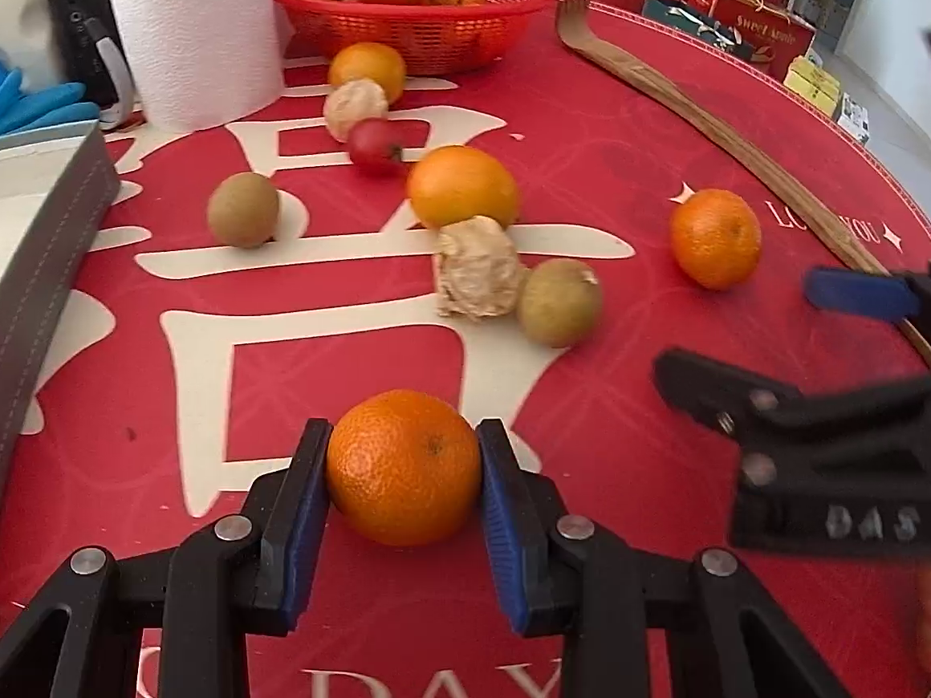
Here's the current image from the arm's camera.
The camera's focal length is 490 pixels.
**If the image were cropped to keep only x < width / 2, would the kiwi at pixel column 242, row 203 be cut out?**
No.

**After a horizontal flip (left swapped with right), which half of the image would the kiwi be in, left or right?**
Right.

